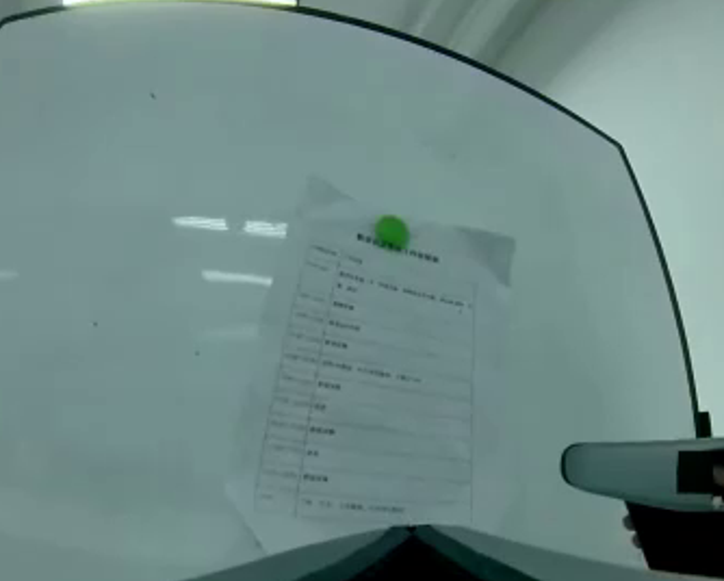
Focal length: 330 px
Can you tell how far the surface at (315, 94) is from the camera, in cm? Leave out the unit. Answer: 36.7
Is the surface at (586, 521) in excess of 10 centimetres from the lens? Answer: yes
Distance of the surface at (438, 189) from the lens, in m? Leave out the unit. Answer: 0.347
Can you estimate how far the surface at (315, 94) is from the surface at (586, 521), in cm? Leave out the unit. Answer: 54.2
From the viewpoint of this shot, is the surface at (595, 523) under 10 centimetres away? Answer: no
